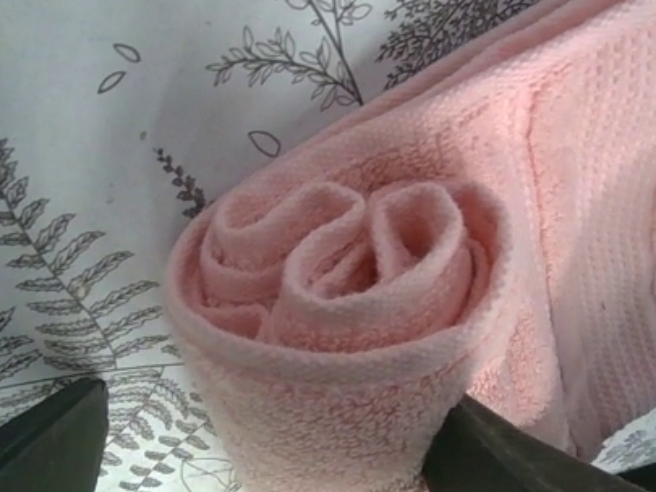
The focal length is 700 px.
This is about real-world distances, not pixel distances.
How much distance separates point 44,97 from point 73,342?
0.050m

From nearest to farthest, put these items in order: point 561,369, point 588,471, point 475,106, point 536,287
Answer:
point 588,471 < point 475,106 < point 536,287 < point 561,369

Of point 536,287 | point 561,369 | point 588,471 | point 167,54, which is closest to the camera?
point 588,471

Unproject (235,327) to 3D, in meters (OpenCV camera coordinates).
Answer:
(-0.017, 0.015, 0.124)

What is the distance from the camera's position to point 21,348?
0.130 meters

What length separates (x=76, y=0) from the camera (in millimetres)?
106

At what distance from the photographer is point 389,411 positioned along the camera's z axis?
0.405 feet

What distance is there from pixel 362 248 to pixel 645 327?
0.439ft

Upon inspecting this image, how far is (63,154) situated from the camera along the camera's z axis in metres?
0.116

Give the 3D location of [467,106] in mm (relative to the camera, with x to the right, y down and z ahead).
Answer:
(27, -27, 141)

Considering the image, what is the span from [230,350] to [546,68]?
8.8 cm

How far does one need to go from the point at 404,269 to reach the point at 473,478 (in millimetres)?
37

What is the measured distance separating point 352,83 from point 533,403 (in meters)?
0.096

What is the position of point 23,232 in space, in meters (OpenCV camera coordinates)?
(-0.053, -0.002, 0.118)

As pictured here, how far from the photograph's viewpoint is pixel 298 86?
5.38 inches

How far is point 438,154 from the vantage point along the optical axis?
14.0 centimetres

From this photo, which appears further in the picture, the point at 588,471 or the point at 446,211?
the point at 446,211

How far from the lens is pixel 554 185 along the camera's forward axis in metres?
0.169

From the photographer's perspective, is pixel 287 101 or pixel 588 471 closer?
pixel 588 471

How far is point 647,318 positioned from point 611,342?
0.046 ft

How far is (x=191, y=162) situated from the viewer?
13.1 cm

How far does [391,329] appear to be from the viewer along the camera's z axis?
0.395 feet
